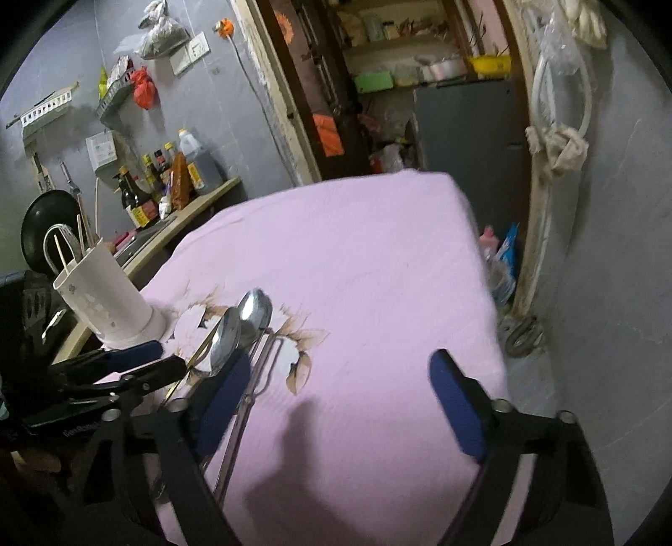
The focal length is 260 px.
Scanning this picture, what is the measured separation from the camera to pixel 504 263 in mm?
919

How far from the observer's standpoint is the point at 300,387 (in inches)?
6.06

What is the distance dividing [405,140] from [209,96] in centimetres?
130.1

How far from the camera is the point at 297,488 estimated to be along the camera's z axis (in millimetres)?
101

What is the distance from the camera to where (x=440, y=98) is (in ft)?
2.337

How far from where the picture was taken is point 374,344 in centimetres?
16.5

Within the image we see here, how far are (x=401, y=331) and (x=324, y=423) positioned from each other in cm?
7.7

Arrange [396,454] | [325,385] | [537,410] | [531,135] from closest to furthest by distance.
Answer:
[396,454] < [325,385] < [531,135] < [537,410]

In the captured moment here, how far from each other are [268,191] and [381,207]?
1.985 ft

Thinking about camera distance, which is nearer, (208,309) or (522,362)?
(208,309)

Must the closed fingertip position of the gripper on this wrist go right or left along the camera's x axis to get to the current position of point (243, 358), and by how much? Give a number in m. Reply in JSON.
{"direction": "left", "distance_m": 0.042}

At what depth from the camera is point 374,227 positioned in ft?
0.893

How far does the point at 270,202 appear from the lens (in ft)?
1.317

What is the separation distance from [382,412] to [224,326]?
0.133m

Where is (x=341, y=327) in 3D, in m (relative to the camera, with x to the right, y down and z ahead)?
(0.002, 0.032, 0.184)

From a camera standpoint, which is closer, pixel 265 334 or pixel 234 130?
pixel 265 334

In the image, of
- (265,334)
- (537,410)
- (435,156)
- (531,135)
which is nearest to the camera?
(265,334)

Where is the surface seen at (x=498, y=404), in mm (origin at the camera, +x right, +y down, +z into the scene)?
(55, 41, 69)

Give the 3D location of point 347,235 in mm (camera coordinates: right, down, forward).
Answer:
(10, -51, 273)

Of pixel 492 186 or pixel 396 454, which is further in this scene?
pixel 492 186

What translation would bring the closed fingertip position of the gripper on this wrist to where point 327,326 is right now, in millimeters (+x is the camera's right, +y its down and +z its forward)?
(-9, -5, 59)

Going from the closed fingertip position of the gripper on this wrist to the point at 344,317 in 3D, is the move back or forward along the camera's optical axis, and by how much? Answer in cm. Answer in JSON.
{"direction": "forward", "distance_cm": 6.1}

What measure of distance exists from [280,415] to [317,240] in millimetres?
192

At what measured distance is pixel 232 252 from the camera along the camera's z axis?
1.046 ft

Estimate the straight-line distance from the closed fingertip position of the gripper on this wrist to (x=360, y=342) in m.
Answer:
0.042

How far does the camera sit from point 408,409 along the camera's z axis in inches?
4.85

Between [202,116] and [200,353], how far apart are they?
0.820 metres
